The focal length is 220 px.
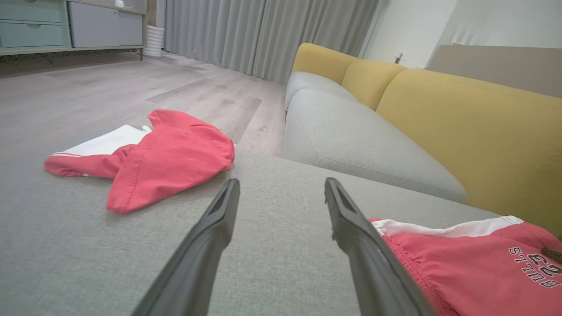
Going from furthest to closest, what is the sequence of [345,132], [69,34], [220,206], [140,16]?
[140,16] > [69,34] > [345,132] > [220,206]

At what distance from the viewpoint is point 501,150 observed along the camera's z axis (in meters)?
0.65

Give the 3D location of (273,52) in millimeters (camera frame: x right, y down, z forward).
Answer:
(-130, -1838, 3379)

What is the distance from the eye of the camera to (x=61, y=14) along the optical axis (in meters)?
1.39

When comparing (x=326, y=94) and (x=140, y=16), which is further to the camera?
(x=140, y=16)

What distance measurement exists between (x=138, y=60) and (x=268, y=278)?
304.1 cm

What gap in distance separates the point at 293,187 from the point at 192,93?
1843mm

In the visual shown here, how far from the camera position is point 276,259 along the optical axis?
219 mm

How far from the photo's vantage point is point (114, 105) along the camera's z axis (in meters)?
1.28

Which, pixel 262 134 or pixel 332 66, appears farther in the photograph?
pixel 332 66

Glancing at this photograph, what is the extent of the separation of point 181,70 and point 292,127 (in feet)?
7.15

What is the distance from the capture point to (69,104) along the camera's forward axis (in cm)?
115.1

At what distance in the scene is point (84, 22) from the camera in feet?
5.15

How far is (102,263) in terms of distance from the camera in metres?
0.17

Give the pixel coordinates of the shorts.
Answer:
[474, 272]

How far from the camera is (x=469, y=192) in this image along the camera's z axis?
27.85 inches

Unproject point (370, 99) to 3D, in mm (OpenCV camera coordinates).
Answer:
(701, -541, 1688)

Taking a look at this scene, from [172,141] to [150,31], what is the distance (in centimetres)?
313.0
